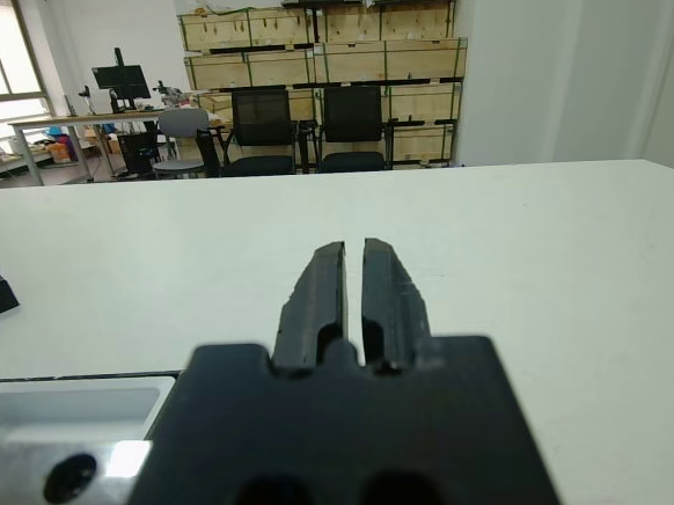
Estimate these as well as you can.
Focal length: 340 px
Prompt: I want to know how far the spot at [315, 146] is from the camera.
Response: around 2.45 m

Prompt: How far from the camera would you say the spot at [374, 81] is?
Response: around 2.45 m

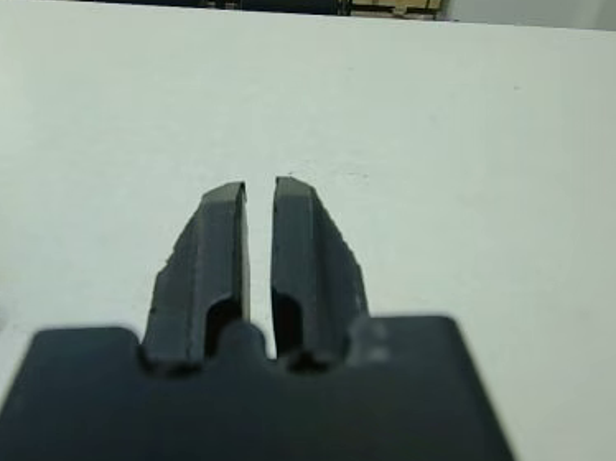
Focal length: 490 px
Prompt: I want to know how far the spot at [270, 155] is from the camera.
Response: around 0.31 m

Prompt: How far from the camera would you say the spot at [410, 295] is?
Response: around 0.22 m

